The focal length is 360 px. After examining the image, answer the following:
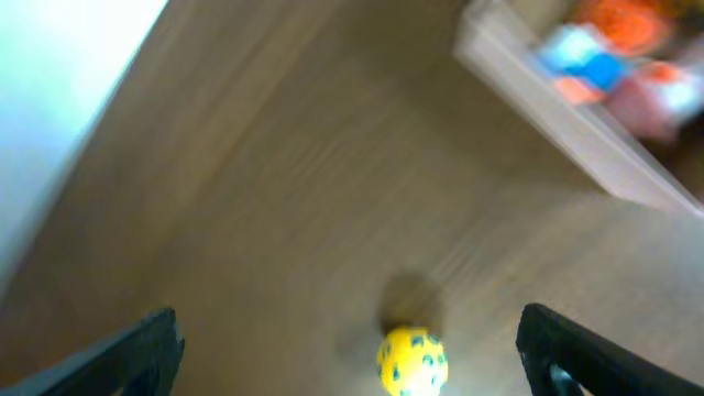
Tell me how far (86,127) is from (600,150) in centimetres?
51.0

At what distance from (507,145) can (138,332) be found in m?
0.319

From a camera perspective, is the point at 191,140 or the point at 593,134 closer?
the point at 593,134

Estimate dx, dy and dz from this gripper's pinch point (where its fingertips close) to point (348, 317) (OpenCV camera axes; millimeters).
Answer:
(-4, 92, 284)

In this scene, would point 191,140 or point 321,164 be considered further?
point 191,140

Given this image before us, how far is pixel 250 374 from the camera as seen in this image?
1.359 ft

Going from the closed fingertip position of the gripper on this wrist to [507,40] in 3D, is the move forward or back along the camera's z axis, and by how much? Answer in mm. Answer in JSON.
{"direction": "forward", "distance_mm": 136}

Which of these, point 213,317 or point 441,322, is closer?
point 441,322

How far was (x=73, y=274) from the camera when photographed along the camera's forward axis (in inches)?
17.49

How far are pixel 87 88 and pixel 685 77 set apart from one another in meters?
0.536

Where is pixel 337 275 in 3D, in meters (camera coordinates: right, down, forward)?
(-0.016, 0.080, 0.374)

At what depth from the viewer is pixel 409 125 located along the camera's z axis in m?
0.337

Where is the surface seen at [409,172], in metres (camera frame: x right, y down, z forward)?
(0.055, -0.026, 0.344)

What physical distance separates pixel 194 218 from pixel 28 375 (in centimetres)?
35.8

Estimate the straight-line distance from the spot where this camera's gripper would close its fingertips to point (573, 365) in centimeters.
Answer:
5.2

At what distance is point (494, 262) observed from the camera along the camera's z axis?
1.118 feet

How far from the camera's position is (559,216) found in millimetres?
323

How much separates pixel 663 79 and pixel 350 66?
9.56 inches

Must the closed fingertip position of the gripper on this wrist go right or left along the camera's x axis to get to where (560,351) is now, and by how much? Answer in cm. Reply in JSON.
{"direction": "right", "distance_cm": 4.6}

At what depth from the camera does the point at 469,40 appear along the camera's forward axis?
31.5 cm

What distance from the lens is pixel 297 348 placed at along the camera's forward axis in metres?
0.397

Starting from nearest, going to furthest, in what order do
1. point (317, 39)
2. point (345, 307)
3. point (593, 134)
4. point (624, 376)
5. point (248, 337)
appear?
point (624, 376) → point (593, 134) → point (317, 39) → point (345, 307) → point (248, 337)

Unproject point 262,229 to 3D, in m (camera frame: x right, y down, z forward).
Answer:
(-0.097, 0.032, 0.383)

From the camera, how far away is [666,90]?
24.6 centimetres

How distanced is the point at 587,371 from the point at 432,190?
0.278 meters

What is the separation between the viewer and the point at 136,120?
394 mm

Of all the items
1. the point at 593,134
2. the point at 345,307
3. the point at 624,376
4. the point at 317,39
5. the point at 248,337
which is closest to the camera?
the point at 624,376
